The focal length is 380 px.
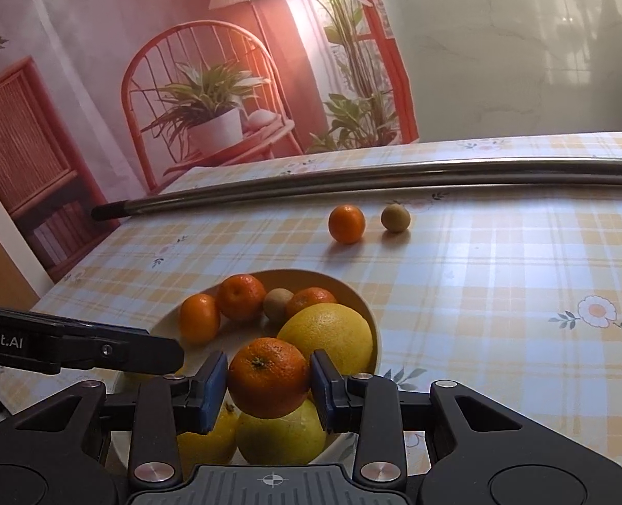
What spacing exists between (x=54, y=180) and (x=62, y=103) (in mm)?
170

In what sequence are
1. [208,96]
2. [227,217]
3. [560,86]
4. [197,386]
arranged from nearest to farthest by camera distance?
[197,386] < [227,217] < [208,96] < [560,86]

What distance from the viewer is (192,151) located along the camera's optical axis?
0.875 metres

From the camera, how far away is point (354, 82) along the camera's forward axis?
1.091 meters

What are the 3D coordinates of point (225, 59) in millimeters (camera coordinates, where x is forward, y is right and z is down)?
(844, -198, -477)

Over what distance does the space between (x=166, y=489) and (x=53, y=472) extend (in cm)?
2.0

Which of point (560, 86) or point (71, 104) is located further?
point (560, 86)

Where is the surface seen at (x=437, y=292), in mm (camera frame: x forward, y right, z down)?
(281, 96, 29)

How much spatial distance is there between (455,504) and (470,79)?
1483 millimetres

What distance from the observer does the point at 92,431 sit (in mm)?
67

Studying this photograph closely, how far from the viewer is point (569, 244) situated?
10.63 inches

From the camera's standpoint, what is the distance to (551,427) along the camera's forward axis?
16.4cm

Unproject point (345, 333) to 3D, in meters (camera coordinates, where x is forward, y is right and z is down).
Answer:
(0.208, 0.019, 0.044)

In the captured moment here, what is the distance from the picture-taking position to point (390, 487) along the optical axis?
0.177 ft

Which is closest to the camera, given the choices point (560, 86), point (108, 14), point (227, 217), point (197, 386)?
point (197, 386)

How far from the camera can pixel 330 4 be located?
963mm

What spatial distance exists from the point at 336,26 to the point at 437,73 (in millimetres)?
475

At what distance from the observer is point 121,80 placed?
2.355 feet

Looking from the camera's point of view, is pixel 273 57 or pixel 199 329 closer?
pixel 199 329

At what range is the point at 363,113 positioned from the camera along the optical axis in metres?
1.140

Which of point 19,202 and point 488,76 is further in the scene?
point 488,76

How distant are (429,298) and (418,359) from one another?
2.30 inches

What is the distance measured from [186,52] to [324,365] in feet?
2.900
